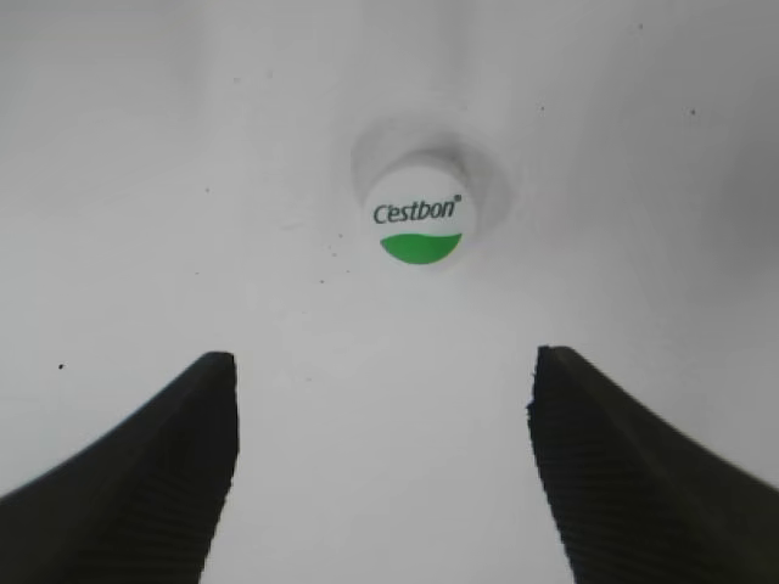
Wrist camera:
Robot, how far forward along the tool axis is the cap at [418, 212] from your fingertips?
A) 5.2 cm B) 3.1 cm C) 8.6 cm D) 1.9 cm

B) 3.1 cm

